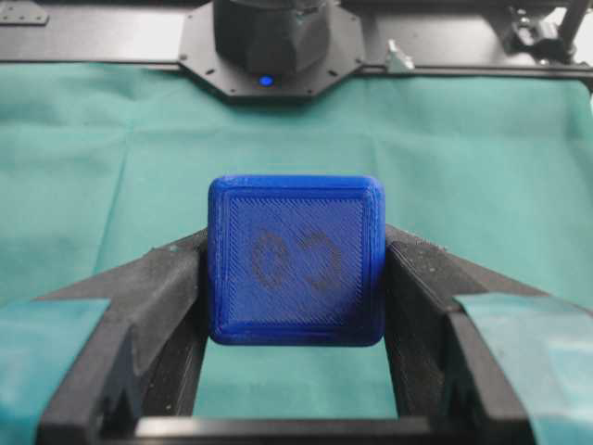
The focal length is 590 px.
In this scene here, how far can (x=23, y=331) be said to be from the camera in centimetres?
9.0

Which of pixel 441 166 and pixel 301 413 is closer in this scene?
pixel 301 413

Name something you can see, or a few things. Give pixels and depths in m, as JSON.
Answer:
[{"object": "cube", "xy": [295, 260], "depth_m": 0.140}]

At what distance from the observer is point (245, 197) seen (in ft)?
0.461

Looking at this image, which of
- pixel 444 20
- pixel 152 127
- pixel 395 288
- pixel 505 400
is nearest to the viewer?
pixel 505 400

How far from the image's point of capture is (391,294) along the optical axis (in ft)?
0.470

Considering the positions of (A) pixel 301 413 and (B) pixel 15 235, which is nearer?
(A) pixel 301 413

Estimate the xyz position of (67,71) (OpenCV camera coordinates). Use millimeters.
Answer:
(-224, -151, 602)

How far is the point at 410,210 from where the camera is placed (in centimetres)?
50.6

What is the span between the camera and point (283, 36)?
1.830ft

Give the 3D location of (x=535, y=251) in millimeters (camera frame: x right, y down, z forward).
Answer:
(204, 26, 483)

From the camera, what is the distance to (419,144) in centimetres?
55.8

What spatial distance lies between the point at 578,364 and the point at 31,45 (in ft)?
2.216

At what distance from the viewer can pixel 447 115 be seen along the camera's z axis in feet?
1.907

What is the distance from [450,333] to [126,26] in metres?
0.649

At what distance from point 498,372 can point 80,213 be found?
45.8cm

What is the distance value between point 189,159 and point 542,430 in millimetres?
478

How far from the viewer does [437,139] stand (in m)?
0.562
